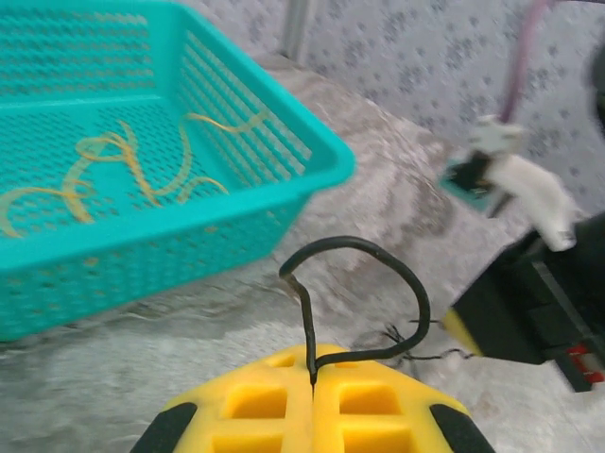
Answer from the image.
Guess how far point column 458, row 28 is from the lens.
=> 21.6 inches.
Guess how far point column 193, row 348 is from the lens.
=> 9.4 inches.
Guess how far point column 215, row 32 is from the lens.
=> 14.5 inches.
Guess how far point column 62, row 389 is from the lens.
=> 8.1 inches.
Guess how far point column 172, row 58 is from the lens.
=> 16.7 inches.
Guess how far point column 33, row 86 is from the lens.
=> 14.9 inches.
